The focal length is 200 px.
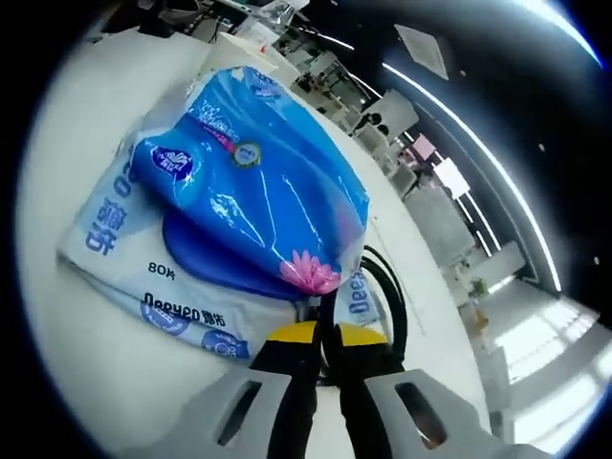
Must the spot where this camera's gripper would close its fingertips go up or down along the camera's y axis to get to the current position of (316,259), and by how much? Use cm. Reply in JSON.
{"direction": "up", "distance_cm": 4.0}

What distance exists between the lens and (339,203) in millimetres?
128

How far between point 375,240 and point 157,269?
296 millimetres

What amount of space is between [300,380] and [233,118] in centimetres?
13.7

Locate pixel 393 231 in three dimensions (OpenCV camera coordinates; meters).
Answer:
(0.154, -0.004, 0.437)

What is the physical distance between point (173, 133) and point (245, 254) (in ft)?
0.273

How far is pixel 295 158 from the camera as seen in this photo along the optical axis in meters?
0.118

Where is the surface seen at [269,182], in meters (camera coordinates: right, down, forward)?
(-0.032, -0.030, 0.111)

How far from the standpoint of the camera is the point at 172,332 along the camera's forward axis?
0.210 ft

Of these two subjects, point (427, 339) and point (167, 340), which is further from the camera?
point (427, 339)

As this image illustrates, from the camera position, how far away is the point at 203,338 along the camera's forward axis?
7.2 centimetres

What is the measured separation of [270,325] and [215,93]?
0.470 ft

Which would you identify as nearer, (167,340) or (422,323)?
(167,340)

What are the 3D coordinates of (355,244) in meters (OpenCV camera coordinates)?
(0.020, 0.007, 0.132)

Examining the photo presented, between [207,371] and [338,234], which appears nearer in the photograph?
[207,371]

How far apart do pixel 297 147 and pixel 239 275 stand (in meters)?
0.085

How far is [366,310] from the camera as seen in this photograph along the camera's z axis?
15.2cm

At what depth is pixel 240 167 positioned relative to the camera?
0.103 meters

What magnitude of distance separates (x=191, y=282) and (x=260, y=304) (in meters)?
0.041

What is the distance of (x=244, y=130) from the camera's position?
0.336ft

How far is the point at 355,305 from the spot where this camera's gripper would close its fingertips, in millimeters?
24

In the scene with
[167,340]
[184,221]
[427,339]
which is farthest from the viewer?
[427,339]

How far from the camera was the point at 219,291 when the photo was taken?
0.303 feet

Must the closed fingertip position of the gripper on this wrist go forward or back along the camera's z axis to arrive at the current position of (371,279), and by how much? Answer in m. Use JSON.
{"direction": "forward", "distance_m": 0.093}

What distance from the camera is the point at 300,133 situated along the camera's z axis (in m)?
0.124

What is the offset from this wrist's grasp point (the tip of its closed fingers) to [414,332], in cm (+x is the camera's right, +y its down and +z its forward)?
(9.8, 6.5, 8.1)

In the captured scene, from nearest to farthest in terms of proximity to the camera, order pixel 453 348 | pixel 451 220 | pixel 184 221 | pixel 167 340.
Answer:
pixel 167 340 → pixel 184 221 → pixel 453 348 → pixel 451 220
